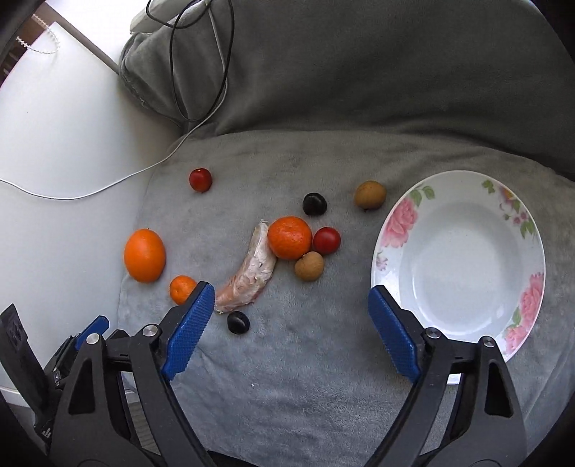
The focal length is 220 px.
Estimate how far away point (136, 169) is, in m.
0.324
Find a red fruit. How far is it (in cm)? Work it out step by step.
Position in the image: (326, 239)
Edge pixels: (320, 253), (333, 228)
Apparent size = sqrt((333 - 320)**2 + (253 - 228)**2) = 28 px
Real size ~ 2.5 cm
Depth = focal length * real size / apparent size = 220 * 2.5 / 28 = 19.6 cm
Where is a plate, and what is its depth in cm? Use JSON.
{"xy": [460, 257], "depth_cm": 15.3}
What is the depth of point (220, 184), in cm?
28.0
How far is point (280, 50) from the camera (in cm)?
17.1
